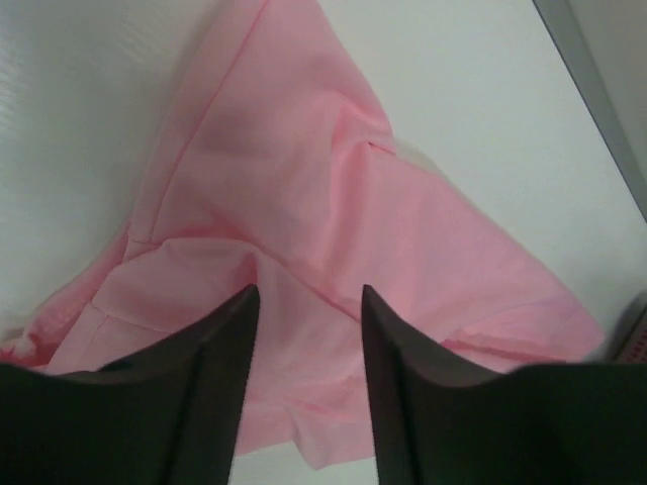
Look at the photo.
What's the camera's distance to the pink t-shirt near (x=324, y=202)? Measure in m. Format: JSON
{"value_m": 0.200}

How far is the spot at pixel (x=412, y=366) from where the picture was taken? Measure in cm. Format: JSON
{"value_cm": 7.4}

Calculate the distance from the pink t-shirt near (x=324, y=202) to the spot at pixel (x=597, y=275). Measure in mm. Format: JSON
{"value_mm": 415}

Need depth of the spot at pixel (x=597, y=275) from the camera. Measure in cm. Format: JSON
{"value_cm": 45.8}

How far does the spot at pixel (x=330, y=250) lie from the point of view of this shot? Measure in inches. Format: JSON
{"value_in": 8.5}

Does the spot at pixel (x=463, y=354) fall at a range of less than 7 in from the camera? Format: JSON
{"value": false}

